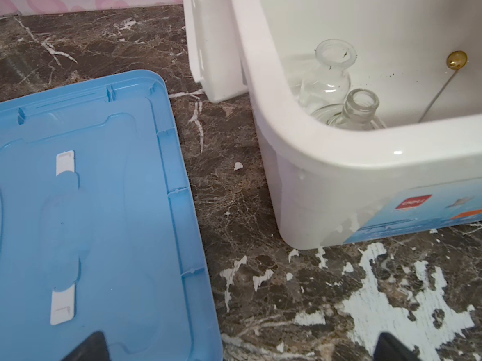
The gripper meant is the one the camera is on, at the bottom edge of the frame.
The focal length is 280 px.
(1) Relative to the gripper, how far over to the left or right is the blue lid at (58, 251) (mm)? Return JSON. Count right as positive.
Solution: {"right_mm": -162}
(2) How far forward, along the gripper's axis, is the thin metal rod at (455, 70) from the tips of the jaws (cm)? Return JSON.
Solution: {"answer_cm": 29.4}
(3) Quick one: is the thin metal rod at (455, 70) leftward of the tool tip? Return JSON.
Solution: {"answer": false}
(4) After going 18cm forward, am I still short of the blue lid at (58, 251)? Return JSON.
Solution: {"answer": false}
